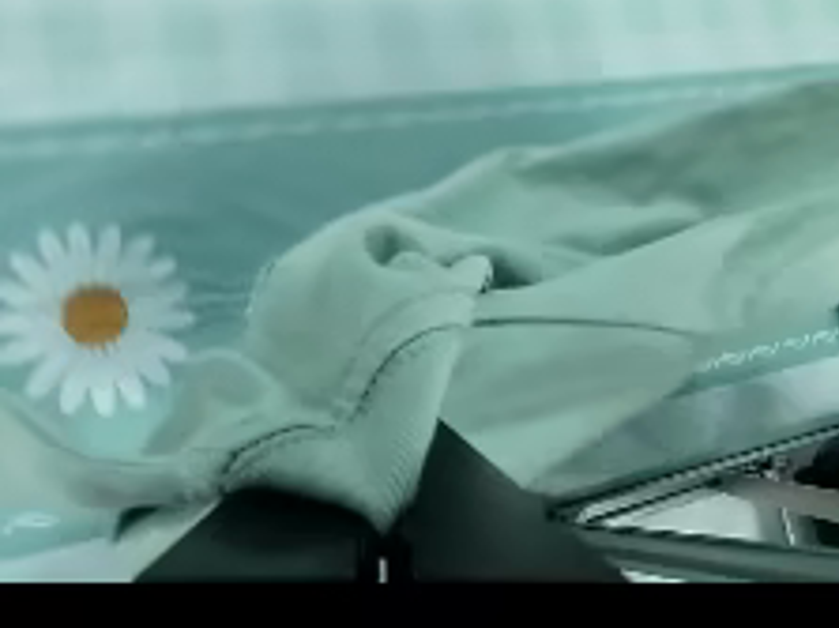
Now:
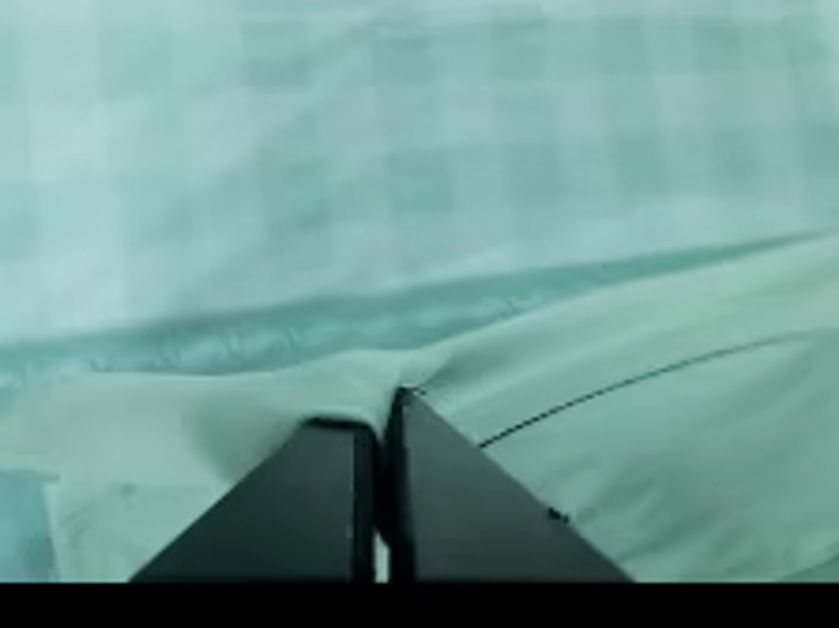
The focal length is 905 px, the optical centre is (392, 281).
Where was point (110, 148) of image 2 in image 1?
out of view
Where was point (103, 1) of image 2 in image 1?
out of view
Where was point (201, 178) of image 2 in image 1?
out of view
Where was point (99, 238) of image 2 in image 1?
out of view
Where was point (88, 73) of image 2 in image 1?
out of view
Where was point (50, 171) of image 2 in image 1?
out of view
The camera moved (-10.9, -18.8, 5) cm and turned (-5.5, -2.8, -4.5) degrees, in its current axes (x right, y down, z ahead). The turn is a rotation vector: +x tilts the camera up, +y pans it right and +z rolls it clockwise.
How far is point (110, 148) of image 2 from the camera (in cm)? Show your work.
In image 1: out of view, so can't triangulate
Estimated depth ≈ 48.7 cm
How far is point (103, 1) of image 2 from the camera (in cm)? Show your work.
In image 1: out of view, so can't triangulate
Estimated depth ≈ 49.6 cm
